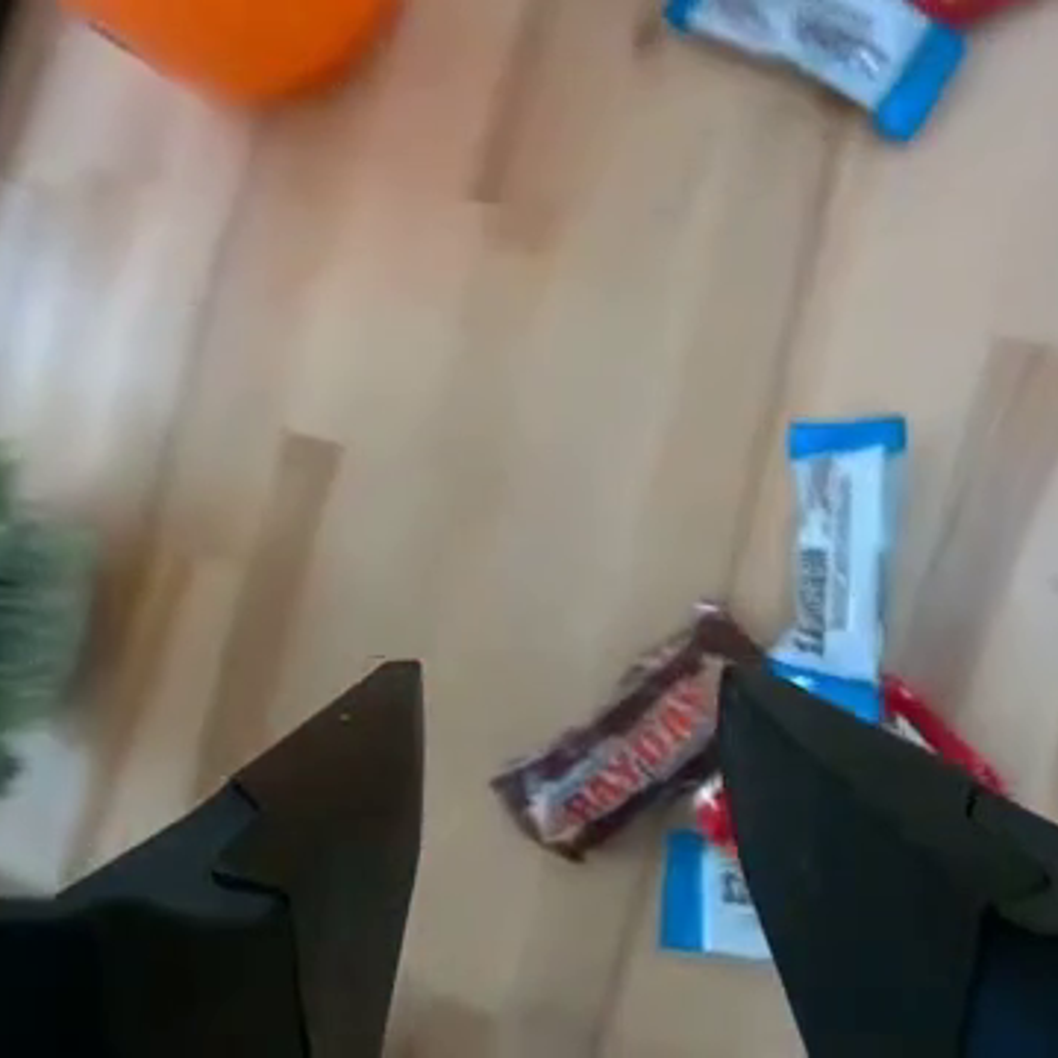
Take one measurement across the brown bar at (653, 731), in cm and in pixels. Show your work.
Actual span ≈ 9.0 cm
Edges: (530, 837), (756, 644)
Apparent span = √((756 - 530)² + (837 - 644)²) = 297 px
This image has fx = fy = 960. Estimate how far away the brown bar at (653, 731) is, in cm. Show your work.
Distance = focal length · actual span / apparent span = 960 · 9.0 / 297 = 29.1 cm
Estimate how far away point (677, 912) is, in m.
0.283
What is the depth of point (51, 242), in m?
0.393
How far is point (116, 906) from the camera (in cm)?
3.7
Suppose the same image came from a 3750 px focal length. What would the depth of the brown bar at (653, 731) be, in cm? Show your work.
Distance = focal length · actual span / apparent span = 3750 · 9.0 / 297 = 113.6 cm
